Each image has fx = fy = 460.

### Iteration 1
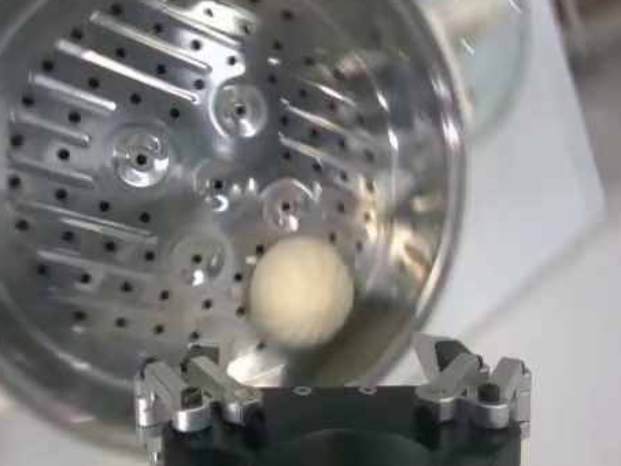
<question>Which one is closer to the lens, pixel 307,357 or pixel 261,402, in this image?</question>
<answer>It looks like pixel 261,402 is nearer.</answer>
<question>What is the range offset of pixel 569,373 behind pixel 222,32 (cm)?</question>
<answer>Roughly 21.7 centimeters farther from the camera.</answer>
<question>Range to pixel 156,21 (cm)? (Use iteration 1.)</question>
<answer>Maybe 27.6 centimeters.</answer>

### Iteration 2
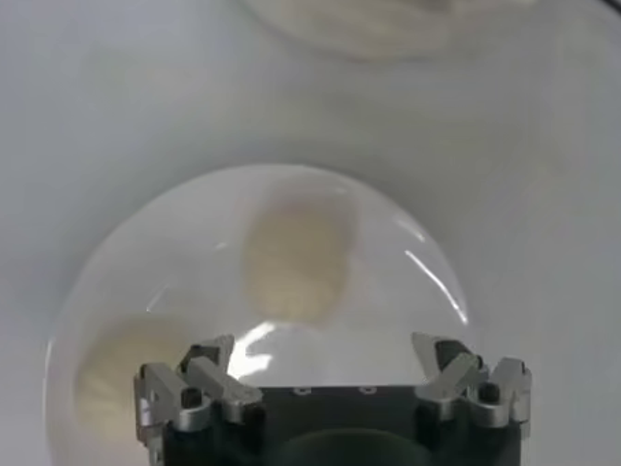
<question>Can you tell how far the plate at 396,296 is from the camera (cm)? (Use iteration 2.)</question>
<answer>About 34.7 centimeters.</answer>
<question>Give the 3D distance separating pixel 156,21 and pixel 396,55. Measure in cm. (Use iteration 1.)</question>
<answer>I'd say 15.3 centimeters.</answer>
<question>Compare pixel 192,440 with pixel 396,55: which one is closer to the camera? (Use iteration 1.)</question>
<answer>Closer: pixel 192,440</answer>
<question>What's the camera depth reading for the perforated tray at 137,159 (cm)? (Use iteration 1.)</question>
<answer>Roughly 27.6 centimeters from the viewpoint.</answer>
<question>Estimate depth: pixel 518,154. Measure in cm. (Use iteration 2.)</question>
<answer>37.7 centimeters.</answer>
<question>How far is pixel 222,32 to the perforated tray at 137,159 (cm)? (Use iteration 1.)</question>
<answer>Close to 9.9 centimeters.</answer>
